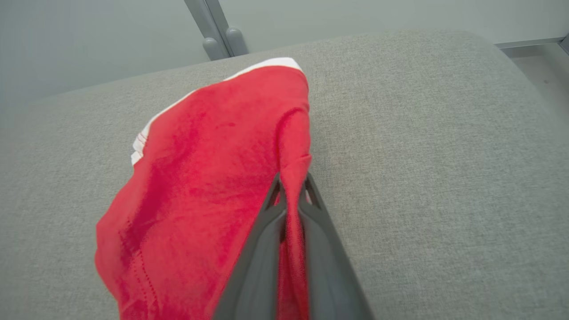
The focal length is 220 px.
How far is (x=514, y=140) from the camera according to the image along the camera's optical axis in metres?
0.178

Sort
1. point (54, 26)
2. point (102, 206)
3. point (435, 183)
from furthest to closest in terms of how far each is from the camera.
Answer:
point (54, 26) > point (102, 206) > point (435, 183)

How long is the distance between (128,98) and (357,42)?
0.285 metres

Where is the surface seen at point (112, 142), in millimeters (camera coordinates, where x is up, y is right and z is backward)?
(18, -180, -227)

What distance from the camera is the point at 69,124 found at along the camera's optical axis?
25.3 cm

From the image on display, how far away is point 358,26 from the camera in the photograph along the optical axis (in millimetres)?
533

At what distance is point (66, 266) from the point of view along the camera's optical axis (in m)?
0.171

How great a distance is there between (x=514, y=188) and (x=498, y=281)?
0.235 feet

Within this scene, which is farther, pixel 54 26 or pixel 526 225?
pixel 54 26

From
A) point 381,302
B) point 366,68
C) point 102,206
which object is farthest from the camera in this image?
point 366,68

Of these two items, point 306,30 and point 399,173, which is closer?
point 399,173

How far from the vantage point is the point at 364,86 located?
21.6 cm

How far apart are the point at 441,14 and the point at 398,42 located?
0.429 m

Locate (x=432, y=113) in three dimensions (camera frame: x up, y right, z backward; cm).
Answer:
(4.1, 13.4, -19.2)

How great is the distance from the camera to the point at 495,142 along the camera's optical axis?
0.176 m

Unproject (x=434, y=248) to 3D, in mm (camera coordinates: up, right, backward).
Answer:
(-61, 104, -146)

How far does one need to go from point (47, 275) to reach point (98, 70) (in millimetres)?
633

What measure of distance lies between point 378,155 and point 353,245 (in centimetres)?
7.5

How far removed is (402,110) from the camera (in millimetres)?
197

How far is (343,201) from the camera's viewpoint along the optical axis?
0.548ft

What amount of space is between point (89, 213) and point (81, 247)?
3.0cm

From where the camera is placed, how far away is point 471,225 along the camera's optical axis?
0.150m

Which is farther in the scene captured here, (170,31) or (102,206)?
(170,31)
